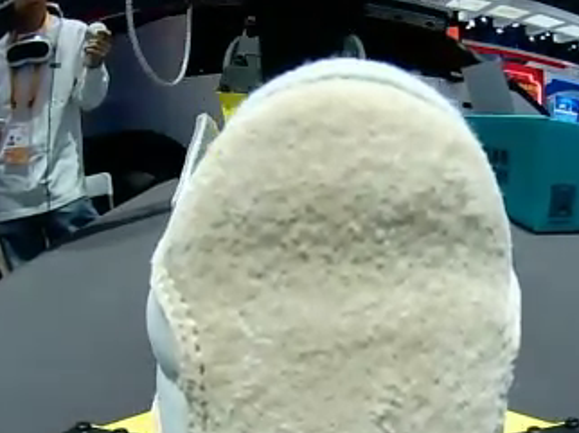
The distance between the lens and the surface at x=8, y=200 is one hundred three centimetres.
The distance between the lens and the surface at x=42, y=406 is fifteen centimetres.
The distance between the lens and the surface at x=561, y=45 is four hundred ninety-five centimetres.
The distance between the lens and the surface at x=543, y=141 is thirty-six centimetres.
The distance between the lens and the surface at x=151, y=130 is two hundred fifty-five centimetres.
